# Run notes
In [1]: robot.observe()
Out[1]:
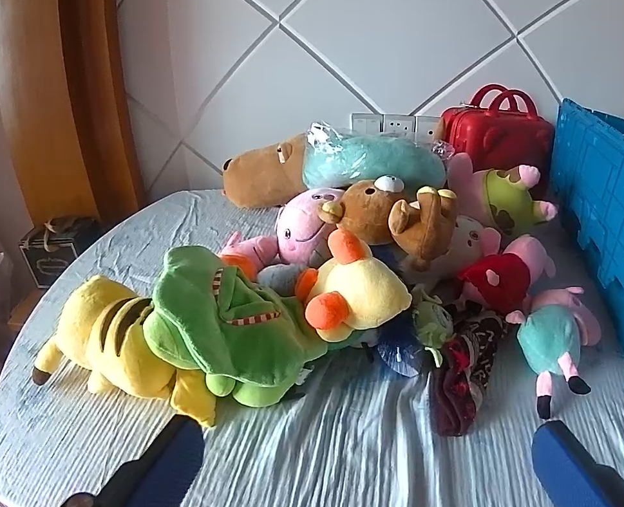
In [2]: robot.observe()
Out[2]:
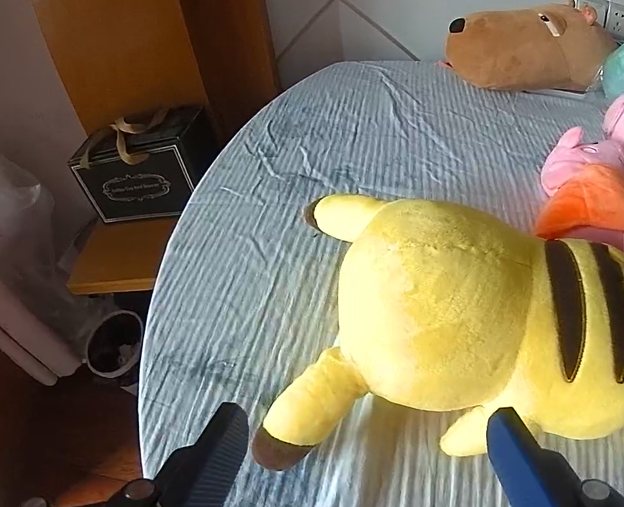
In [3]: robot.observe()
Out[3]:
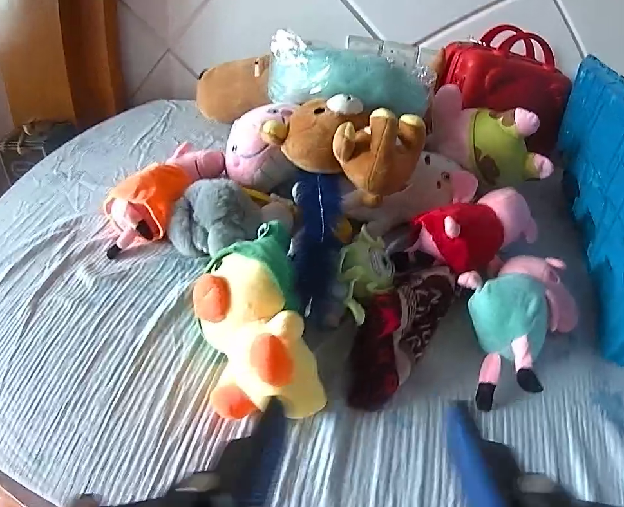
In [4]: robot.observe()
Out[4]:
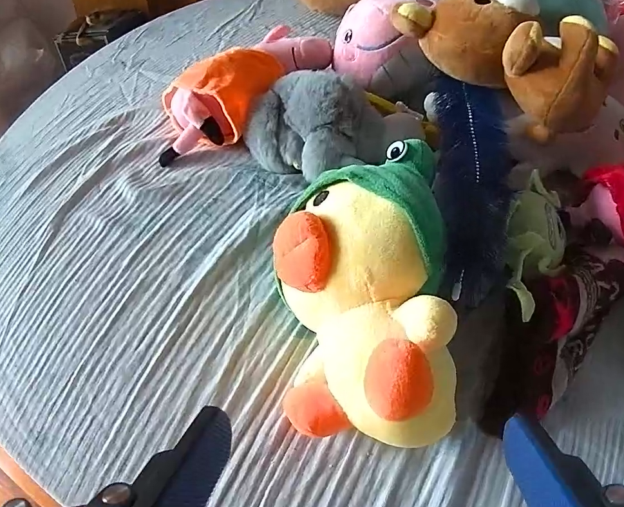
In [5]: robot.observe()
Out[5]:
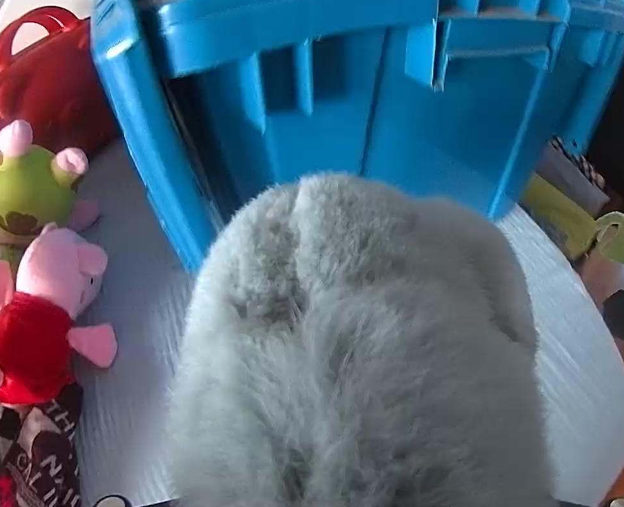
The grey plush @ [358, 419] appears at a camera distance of 2 inches.
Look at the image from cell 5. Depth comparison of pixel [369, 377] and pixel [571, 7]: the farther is pixel [571, 7].
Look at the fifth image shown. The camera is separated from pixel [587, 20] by 8 inches.
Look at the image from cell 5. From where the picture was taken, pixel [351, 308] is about 3 inches away.
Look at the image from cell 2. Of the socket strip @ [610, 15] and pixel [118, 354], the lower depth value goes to the socket strip @ [610, 15].
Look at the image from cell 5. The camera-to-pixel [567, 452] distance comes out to 10 inches.
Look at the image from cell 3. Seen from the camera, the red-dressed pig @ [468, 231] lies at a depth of 18 inches.
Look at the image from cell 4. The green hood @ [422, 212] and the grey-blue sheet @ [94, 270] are 12 inches apart.
